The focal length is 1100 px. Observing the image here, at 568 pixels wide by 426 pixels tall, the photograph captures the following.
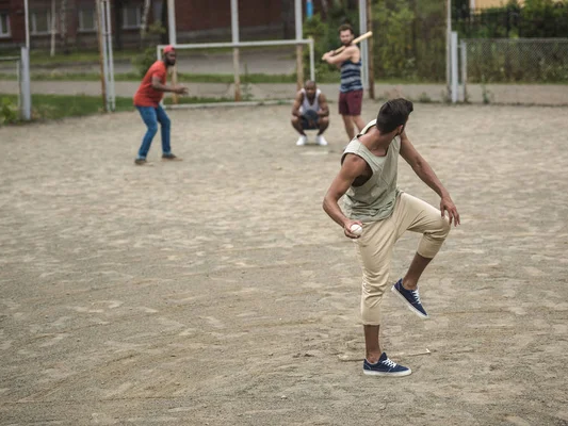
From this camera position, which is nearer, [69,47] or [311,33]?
[311,33]

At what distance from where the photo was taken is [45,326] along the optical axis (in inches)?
303

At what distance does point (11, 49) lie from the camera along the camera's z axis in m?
37.9

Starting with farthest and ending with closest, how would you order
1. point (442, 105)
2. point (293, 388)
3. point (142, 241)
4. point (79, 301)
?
point (442, 105) → point (142, 241) → point (79, 301) → point (293, 388)

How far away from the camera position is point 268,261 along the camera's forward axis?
30.9ft

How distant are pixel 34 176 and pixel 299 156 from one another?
12.6 ft

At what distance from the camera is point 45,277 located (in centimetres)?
919

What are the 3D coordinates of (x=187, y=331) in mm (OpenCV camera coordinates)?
(-655, 803, 7396)

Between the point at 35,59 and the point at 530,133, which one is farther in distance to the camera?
the point at 35,59

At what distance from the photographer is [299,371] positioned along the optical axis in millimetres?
6451

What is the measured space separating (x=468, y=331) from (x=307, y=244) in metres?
3.16

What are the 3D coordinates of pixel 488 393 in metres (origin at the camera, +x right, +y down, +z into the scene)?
(1.10, 0.97, 5.89)

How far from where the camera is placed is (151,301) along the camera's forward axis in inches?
324

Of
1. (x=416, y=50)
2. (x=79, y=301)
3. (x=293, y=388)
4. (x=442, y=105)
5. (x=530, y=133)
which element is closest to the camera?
(x=293, y=388)

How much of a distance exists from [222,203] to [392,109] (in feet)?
20.8

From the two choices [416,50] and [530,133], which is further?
[416,50]

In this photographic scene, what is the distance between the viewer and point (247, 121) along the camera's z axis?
836 inches

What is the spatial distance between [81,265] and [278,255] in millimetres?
1728

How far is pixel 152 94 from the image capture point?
51.2 ft

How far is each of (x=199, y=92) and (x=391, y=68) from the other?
4.92 meters

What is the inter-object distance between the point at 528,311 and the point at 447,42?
1618 cm

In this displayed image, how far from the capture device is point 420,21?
86.0 ft

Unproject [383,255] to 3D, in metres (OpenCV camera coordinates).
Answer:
(0.58, 0.25, 6.44)
